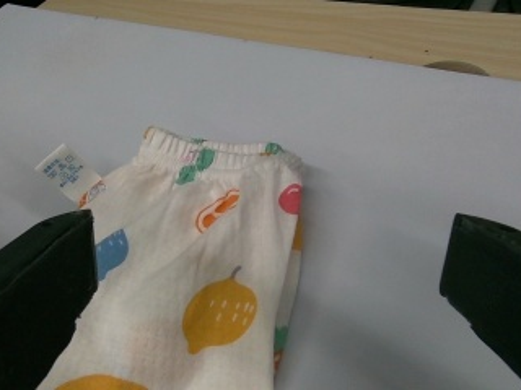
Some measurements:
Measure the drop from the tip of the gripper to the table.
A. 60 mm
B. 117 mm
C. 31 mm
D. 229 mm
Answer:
A.
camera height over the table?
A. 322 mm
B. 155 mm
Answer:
B.
